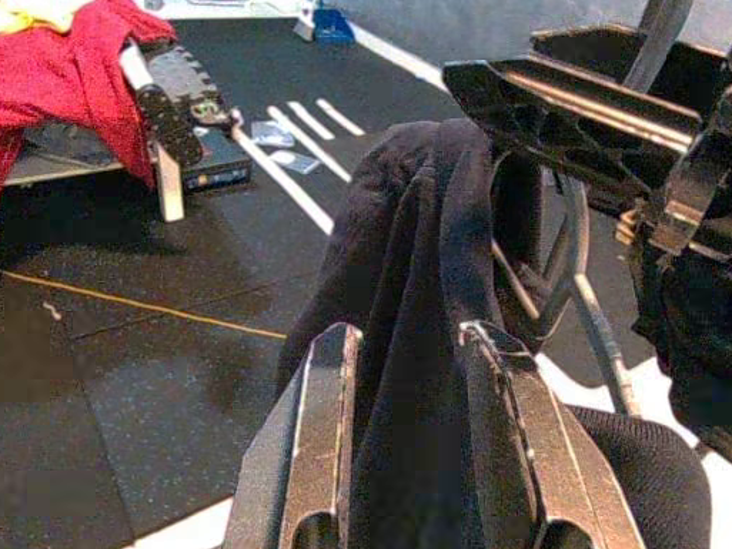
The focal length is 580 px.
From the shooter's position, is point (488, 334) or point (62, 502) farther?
point (62, 502)

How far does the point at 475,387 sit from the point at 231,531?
0.146 ft

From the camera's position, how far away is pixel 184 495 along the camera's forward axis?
0.936 meters

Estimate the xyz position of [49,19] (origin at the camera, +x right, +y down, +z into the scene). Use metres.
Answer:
(-0.609, -0.492, 1.124)

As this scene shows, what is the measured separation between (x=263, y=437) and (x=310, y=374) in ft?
0.042

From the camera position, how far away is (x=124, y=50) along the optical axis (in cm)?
110.0

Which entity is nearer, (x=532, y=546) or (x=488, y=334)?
(x=532, y=546)

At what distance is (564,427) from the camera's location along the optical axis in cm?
7.8

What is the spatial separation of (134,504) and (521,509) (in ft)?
3.212

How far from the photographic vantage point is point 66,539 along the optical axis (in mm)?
867

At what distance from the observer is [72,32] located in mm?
1115

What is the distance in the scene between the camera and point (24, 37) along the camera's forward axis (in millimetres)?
1096

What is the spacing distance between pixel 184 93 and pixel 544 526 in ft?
3.976

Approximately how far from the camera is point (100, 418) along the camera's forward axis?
3.348 feet

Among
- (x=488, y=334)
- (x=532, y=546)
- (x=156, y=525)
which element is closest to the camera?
(x=532, y=546)

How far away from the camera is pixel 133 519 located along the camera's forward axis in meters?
0.898

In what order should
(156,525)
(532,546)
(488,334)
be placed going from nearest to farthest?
(532,546)
(488,334)
(156,525)

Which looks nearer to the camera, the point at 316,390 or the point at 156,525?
the point at 316,390

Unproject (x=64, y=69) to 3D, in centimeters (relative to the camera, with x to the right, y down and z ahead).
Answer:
(-55.4, -37.9, 107.6)

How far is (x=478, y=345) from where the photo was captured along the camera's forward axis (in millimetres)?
100

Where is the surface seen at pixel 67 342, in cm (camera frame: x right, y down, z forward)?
(-57.5, 13.2, 113.8)

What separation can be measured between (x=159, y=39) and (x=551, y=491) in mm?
1378
